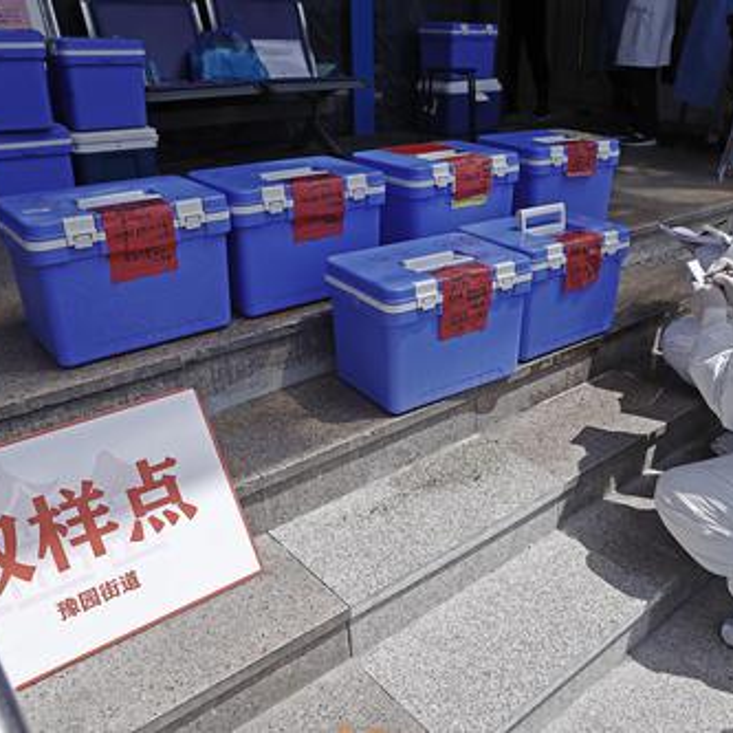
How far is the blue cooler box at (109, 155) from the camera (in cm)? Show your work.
Edge pixels: (72, 158), (157, 152)
Real span ≈ 38.0 cm
Apparent span = √((157 - 72)² + (158 - 152)²) = 85 px
Focal length ≈ 760 px
Distance = focal length · real span / apparent span = 760 · 38.0 / 85 = 339.8 cm
